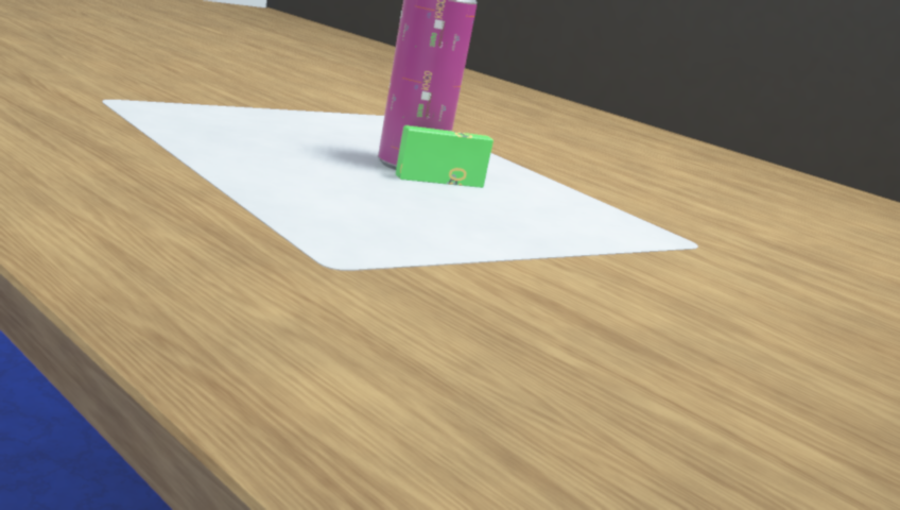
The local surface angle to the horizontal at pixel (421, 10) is 90 deg.
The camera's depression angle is 18 deg.
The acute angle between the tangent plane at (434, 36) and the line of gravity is 0 deg.
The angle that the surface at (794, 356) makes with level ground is 0 deg.
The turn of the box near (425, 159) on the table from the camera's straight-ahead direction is 67 deg.
